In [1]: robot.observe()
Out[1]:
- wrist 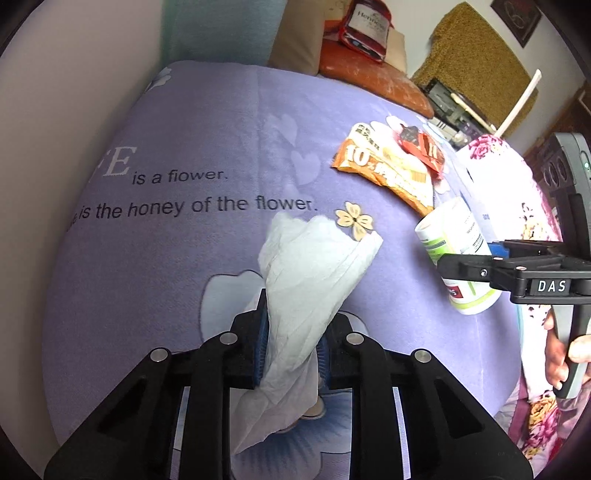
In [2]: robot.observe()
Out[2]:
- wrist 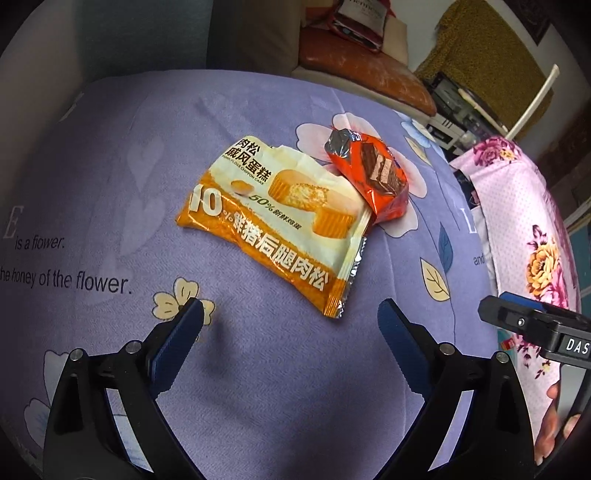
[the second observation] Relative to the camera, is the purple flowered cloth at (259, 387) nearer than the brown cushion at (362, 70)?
Yes.
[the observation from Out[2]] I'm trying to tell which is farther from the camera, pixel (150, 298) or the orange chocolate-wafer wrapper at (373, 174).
The orange chocolate-wafer wrapper at (373, 174), I'd say.
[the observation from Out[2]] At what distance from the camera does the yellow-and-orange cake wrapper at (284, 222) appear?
Around 14.2 cm.
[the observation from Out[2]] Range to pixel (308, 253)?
Somewhere near 13.6 cm.
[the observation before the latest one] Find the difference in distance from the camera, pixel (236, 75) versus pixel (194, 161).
Something like 8.7 cm.
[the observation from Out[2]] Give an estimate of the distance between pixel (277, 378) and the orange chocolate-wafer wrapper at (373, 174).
Close to 16.2 cm.
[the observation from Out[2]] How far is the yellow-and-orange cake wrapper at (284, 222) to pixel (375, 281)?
Around 8.7 cm, point to point.
